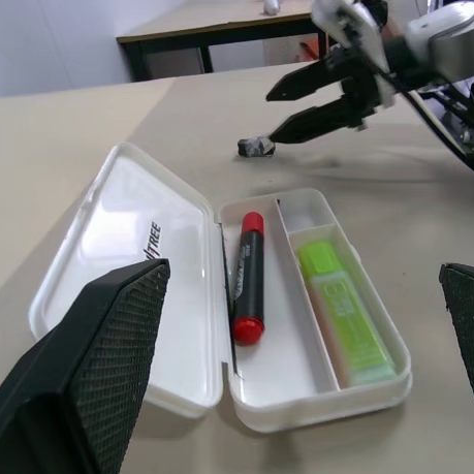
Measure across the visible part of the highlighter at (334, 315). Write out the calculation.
Physical size: about 2.6 cm
Endpoints: (318, 321), (363, 306)
Apparent size = sqrt((363 - 318)^2 + (321 - 306)^2) = 47 px
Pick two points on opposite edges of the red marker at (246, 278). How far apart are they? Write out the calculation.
Physical size: about 1.5 cm
Endpoints: (237, 278), (262, 278)
Apparent size = 262 - 237 = 25 px
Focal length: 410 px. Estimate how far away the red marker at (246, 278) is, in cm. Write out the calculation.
Depth = focal length * physical size / apparent size = 410 * 1.5 / 25 = 24.6 cm
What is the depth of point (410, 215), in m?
0.317
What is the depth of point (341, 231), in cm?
27.1
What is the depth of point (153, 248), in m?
0.231
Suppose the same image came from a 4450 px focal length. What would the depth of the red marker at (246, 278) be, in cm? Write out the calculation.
Depth = focal length * physical size / apparent size = 4450 * 1.5 / 25 = 267.0 cm
